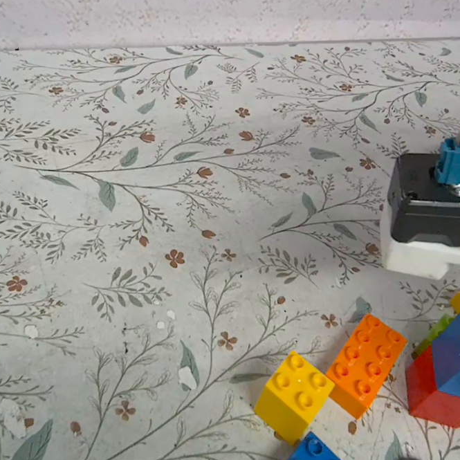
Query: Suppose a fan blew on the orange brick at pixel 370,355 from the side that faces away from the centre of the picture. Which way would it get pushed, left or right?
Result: Left.
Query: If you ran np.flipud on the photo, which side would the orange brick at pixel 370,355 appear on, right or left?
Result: Right.
